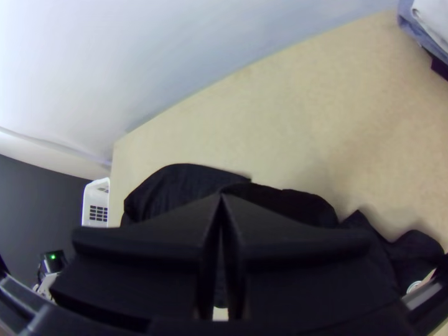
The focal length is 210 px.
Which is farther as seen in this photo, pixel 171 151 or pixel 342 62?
pixel 171 151

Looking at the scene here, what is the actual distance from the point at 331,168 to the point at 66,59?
0.625 metres

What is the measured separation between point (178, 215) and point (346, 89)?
0.299 m

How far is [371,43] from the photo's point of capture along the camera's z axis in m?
0.230

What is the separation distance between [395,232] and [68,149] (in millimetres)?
1282

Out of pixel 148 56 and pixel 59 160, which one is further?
pixel 59 160

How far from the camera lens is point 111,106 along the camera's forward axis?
0.622 meters

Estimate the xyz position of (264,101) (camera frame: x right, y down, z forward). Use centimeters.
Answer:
(7.0, -11.4, 34.9)

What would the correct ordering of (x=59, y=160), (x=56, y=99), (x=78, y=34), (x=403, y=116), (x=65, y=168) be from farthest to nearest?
(x=65, y=168), (x=59, y=160), (x=56, y=99), (x=78, y=34), (x=403, y=116)

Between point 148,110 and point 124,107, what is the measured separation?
8.5 cm

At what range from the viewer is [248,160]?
1.150 ft

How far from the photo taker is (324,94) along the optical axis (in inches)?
11.06

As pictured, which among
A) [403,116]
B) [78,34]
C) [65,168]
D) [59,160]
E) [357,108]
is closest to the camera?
[403,116]

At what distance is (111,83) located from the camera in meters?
0.513

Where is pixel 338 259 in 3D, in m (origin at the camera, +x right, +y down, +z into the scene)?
(0.025, 0.021, 0.040)

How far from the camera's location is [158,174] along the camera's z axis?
49.0 centimetres

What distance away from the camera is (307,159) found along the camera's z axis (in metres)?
0.286

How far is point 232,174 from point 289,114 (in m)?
0.134

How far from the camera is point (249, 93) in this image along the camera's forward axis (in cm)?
37.4

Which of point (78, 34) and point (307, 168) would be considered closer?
point (307, 168)

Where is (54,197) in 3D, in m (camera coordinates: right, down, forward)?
(-1.259, 0.262, 1.218)

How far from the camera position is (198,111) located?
1.499ft

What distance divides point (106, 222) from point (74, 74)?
830 mm
